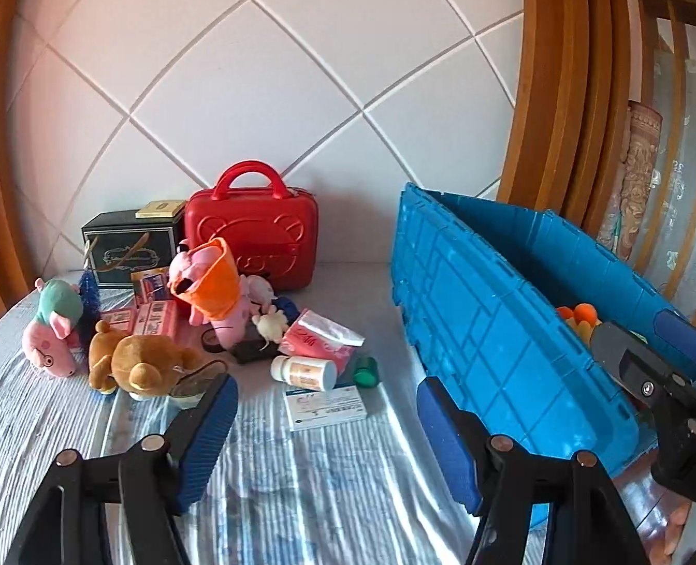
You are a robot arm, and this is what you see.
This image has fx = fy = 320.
With the point at (299, 441) set to zero depth, the point at (54, 232) sits at 21.6cm.
Seen from the camera, the point at (455, 242) lies at a depth of 39.9cm.
Straight-line distance, the point at (442, 271) to the point at (54, 232): 104.1cm.
Of the point at (78, 386) and the point at (151, 375), the one in front from the camera's view is the point at (151, 375).
